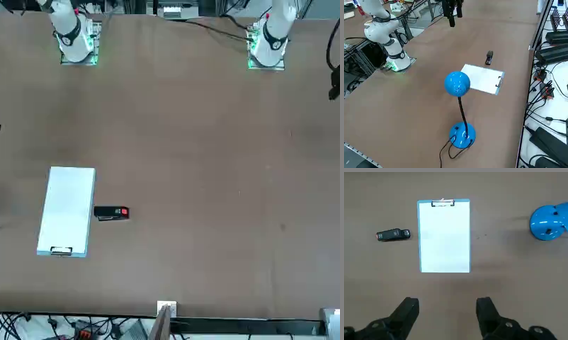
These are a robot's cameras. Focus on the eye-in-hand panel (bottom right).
Give me the range from the camera to the clip @ (442, 203). Roughly is fine. Answer: 557 mm
Looking at the picture, what's the actual width of the clipboard @ (419, 231)? Roughly is fine. Answer: 223 mm
Give me the direct distance from the clipboard @ (419, 231) to the clip @ (442, 203). Roughly is fine. Answer: 154 mm
